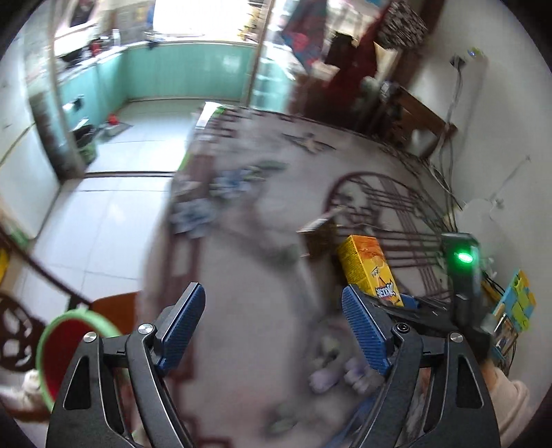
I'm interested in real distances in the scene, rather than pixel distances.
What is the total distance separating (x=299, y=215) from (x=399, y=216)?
0.801ft

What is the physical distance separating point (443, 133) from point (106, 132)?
8.025 feet

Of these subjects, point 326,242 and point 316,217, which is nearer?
point 326,242

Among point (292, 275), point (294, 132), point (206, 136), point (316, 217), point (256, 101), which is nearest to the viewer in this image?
point (292, 275)

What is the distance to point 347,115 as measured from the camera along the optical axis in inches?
40.65

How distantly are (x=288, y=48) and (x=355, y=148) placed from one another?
25.58 inches

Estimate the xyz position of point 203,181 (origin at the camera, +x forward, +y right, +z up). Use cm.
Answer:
(32.9, -11.4, 7.4)

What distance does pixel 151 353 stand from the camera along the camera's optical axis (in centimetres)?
6.3

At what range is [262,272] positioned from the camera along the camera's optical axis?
26.4 centimetres

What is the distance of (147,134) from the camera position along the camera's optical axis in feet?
4.985

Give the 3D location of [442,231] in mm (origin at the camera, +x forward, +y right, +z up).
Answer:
(429, 450, -13)

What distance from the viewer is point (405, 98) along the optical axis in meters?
0.746

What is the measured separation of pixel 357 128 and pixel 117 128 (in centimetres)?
205.2

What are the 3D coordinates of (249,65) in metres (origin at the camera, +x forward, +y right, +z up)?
(1.834, -0.250, 1.775)

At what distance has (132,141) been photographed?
4.718 ft

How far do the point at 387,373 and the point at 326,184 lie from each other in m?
0.375

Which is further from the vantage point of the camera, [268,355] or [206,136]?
[206,136]

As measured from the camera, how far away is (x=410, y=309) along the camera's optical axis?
0.159m

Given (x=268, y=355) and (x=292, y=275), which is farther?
(x=292, y=275)

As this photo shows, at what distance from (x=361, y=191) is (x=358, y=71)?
721 mm

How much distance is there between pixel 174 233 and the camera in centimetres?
26.4

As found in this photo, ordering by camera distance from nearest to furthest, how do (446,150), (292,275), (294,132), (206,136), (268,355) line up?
(268,355)
(292,275)
(206,136)
(294,132)
(446,150)

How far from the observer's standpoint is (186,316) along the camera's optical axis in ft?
0.292
